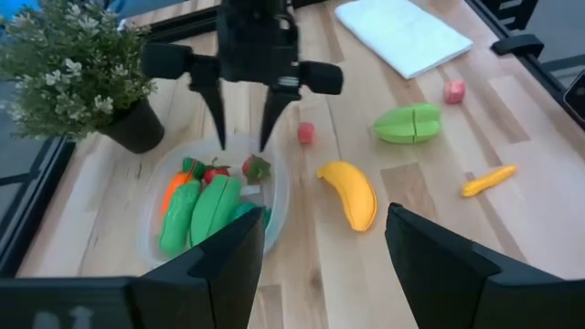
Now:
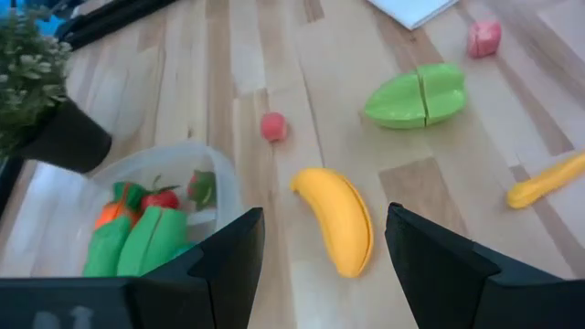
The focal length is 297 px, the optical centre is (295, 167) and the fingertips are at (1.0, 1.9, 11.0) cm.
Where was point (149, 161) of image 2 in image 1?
[205, 147]
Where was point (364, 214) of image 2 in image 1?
[371, 192]
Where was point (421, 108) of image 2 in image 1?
[412, 129]
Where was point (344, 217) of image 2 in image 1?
[359, 192]
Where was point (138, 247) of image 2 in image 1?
[209, 204]
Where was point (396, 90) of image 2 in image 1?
[395, 116]
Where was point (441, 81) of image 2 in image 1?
[425, 114]
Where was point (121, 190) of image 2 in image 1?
[189, 163]
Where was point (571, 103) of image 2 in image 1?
[503, 138]
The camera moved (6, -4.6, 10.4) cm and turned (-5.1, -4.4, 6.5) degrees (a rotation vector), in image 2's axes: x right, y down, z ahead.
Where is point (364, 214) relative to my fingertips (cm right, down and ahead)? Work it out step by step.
Match in image 1: (371, 192)
Lens distortion: small
With the camera's turn undone = (371, 192) rotated by (5.1, 4.4, -6.5) degrees = (397, 156)
Disparity in y = 156 - 214 = -58 px
Pixels from centre = 156 - 167 = -11 px
Depth = (focal length * move down - pixels from centre * move ahead) / disparity = (297 * (-4.6) - (-11) * 10.4) / (-58) = (-1366.2 - (-114.4)) / (-58) = -1251.8 / (-58) = 21.6 cm
Right of the camera = (x - centre x) * depth / focal length = (364 - 295) * 21.6 / 297 = 5.0 cm
Down from the camera = (y - centre y) * depth / focal length = (214 - 167) * 21.6 / 297 = 3.4 cm
Offset = (right, down, depth) - fingertips = (5.0, 3.4, 21.6) - (1.0, 1.9, 11.0) = (4.0, 1.5, 10.6) cm
Between the fingers? no
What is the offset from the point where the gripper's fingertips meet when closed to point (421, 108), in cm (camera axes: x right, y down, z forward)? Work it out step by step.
Match in image 1: (412, 129)
Lens distortion: small
With the camera's turn undone = (412, 129) rotated by (5.1, 4.4, -6.5) degrees = (435, 85)
Disparity in y = 85 - 108 = -23 px
Pixels from centre = 85 - 167 = -82 px
Depth = (focal length * move down - pixels from centre * move ahead) / disparity = (297 * (-4.6) - (-82) * 10.4) / (-23) = (-1366.2 - (-852.8)) / (-23) = -513.4 / (-23) = 22.3 cm
Right of the camera = (x - centre x) * depth / focal length = (421 - 295) * 22.3 / 297 = 9.5 cm
Down from the camera = (y - centre y) * depth / focal length = (108 - 167) * 22.3 / 297 = -4.4 cm
Offset = (right, down, depth) - fingertips = (9.5, -4.4, 22.3) - (1.0, 1.9, 11.0) = (8.5, -6.3, 11.3) cm
Between the fingers? no
